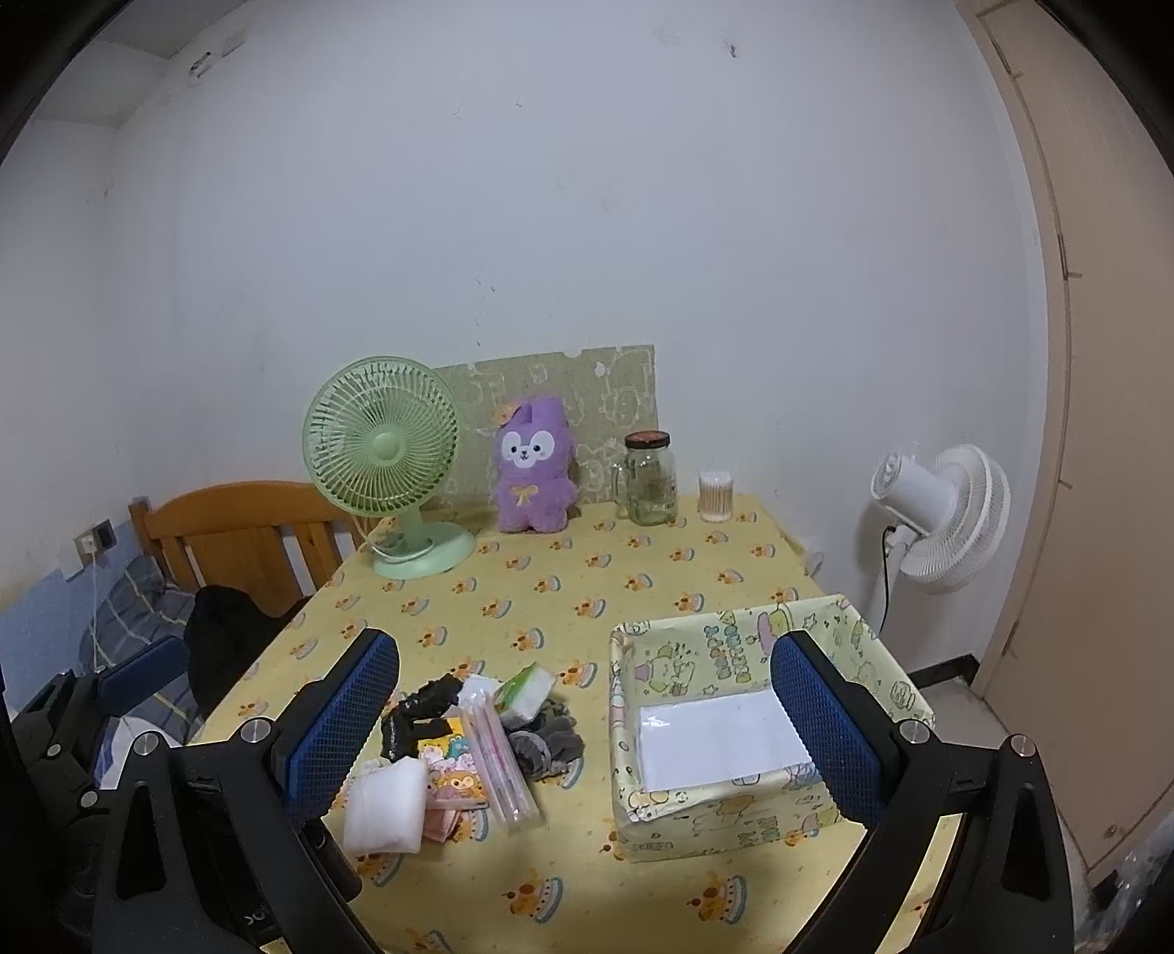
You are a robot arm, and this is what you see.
(1) If a tape measure were stretched from the white floor fan to the purple plush, which way would it unroll in the image, left or right?
1: left
2: right
Solution: 1
(2) If a tool must reach the purple plush from the side not facing the white floor fan, is that right or left, from the camera's view?
1: right
2: left
Solution: 2
